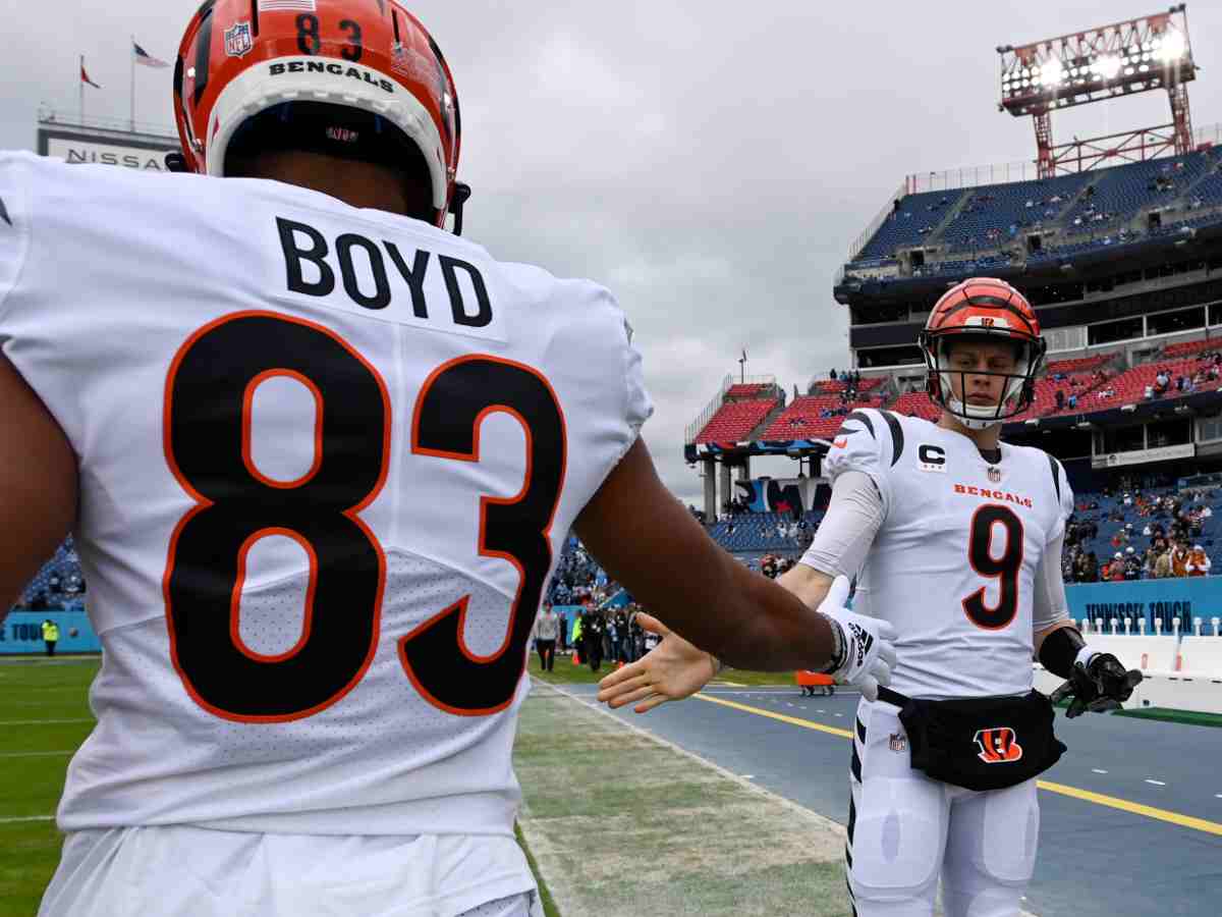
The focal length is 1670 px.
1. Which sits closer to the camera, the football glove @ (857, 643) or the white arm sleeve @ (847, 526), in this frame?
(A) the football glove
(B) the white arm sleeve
A
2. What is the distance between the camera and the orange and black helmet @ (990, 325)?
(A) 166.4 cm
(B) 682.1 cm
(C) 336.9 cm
C
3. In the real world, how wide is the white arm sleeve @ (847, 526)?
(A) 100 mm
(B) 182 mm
A
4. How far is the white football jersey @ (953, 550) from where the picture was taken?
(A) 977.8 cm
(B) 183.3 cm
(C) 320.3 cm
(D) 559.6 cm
C
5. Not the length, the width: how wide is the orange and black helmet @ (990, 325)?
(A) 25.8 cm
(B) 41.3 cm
A
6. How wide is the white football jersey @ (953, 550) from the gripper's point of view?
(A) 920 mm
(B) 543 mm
B
